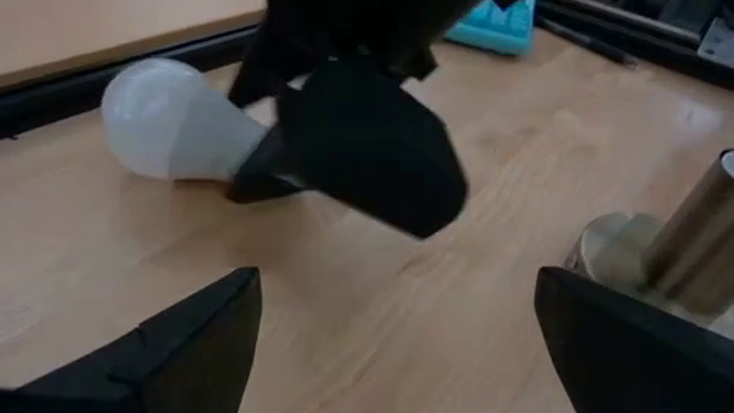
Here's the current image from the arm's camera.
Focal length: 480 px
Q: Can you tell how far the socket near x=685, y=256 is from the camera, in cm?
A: 20.7 cm
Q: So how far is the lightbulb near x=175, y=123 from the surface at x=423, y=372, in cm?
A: 15.7 cm
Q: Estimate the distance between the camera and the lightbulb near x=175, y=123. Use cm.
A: 22.3 cm
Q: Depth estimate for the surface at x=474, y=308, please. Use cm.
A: 20.6 cm
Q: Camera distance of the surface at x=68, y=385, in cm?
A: 5.6 cm
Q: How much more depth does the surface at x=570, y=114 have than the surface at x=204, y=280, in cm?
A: 19.0 cm
